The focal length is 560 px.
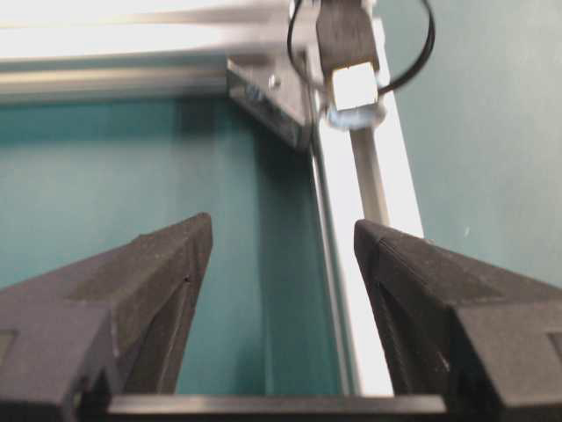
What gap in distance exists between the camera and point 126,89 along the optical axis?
0.217 meters

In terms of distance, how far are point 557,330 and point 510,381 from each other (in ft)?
0.045

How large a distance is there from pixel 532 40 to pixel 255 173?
14.6 cm

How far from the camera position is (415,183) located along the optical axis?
0.724 ft

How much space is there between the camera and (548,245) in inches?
8.41

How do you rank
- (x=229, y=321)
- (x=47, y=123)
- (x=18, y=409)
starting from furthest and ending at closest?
1. (x=47, y=123)
2. (x=229, y=321)
3. (x=18, y=409)

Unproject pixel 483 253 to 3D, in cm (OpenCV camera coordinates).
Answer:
(8.0, 1.7, 21.0)

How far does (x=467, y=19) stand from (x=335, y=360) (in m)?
0.171

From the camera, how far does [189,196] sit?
0.693ft

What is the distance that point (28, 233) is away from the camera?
201 mm

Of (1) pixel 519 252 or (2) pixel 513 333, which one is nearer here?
(2) pixel 513 333

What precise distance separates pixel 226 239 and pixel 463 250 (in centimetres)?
8.9

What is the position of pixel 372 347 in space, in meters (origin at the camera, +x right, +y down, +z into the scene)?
(0.030, 0.042, 0.166)

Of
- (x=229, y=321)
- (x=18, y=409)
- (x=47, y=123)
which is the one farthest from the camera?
(x=47, y=123)

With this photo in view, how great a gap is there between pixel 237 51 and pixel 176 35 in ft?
0.077

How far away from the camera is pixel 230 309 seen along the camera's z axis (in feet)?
0.637

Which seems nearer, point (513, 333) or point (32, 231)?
point (513, 333)

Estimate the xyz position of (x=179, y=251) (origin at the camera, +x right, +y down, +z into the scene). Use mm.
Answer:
(-22, 11, 135)

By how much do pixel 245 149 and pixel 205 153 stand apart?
0.053ft

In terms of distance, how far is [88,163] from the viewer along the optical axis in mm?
214

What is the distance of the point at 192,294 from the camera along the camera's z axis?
0.145 metres

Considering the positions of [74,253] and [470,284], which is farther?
[74,253]

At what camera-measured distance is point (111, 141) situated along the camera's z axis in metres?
0.219
